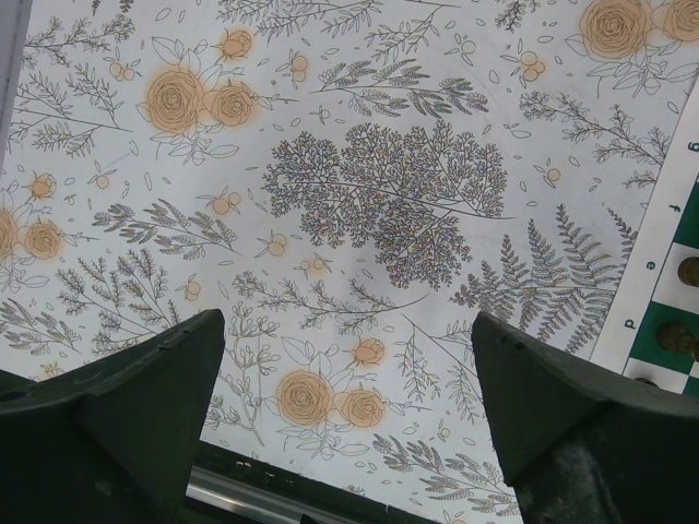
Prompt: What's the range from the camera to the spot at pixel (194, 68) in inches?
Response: 11.2

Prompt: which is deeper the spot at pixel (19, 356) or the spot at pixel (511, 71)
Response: spot at pixel (19, 356)

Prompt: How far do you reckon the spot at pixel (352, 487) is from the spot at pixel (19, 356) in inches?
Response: 10.5

